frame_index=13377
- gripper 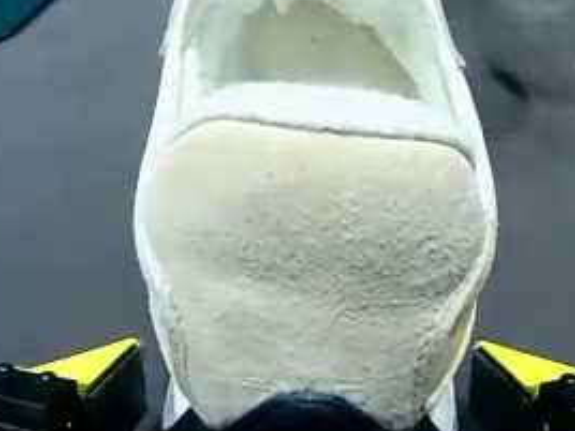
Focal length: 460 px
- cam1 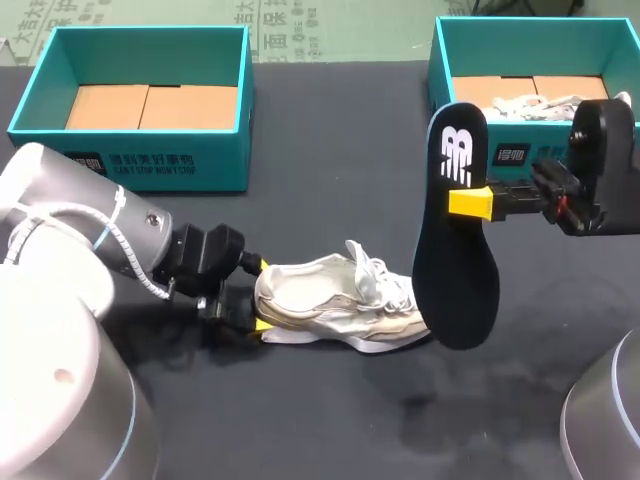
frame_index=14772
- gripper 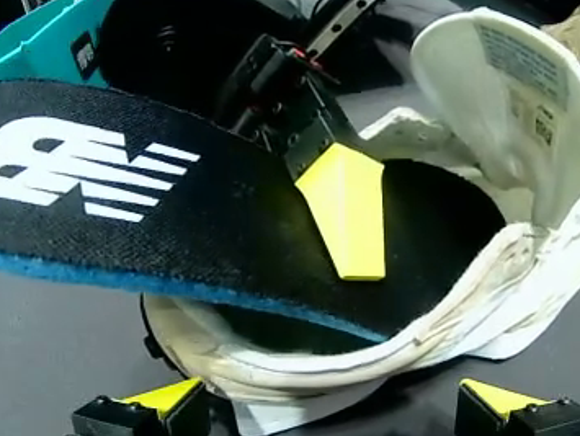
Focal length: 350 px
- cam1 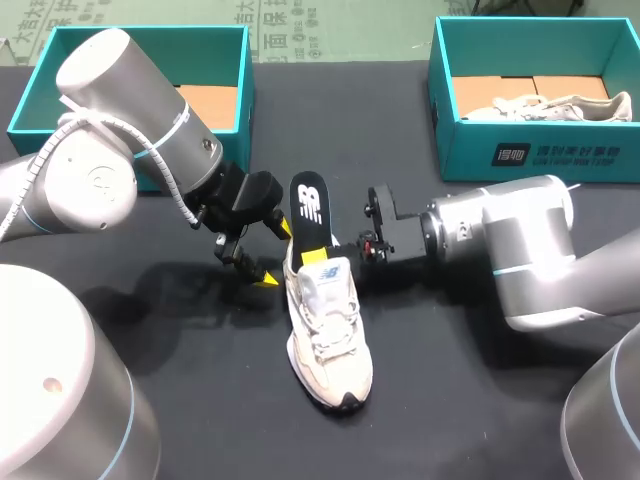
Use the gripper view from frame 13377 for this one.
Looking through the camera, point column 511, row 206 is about 7.8 inches away.
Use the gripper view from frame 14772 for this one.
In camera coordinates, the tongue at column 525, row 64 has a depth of 3.4 inches.
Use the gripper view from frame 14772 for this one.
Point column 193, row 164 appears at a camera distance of 3.3 inches.
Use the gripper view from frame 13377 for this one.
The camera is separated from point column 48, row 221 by 7.9 inches.
